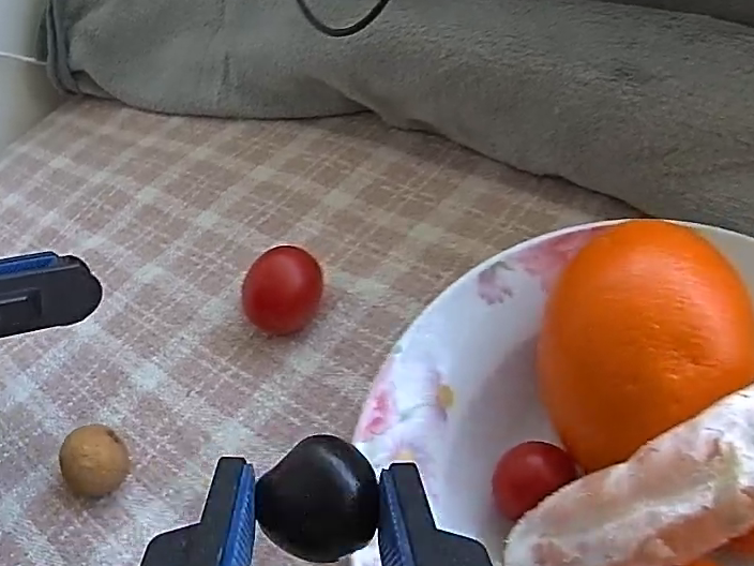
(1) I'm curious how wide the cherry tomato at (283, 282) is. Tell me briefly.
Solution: The breadth of the cherry tomato at (283, 282) is about 3.0 centimetres.
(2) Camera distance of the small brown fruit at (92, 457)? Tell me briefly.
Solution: The estimated depth of the small brown fruit at (92, 457) from the camera is 21.3 centimetres.
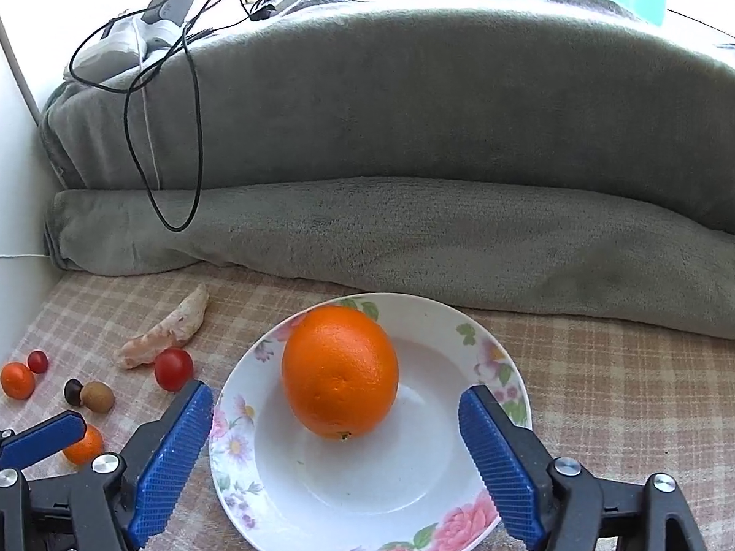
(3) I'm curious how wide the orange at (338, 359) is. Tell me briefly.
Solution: The breadth of the orange at (338, 359) is about 6.2 centimetres.
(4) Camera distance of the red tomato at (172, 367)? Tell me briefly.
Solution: The estimated depth of the red tomato at (172, 367) from the camera is 25.8 centimetres.
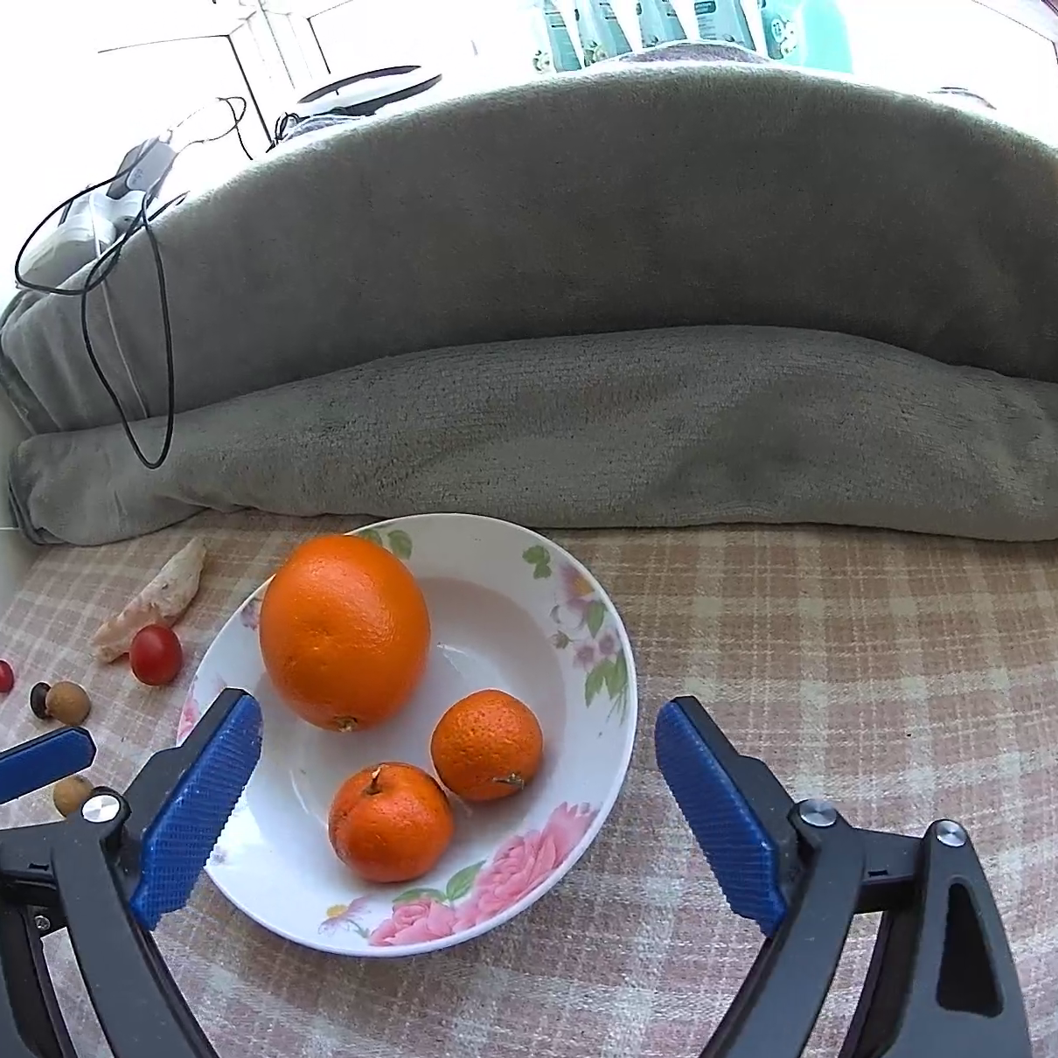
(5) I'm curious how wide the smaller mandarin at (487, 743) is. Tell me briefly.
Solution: The breadth of the smaller mandarin at (487, 743) is about 3.6 centimetres.
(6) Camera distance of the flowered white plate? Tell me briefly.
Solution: The estimated depth of the flowered white plate from the camera is 20.9 centimetres.
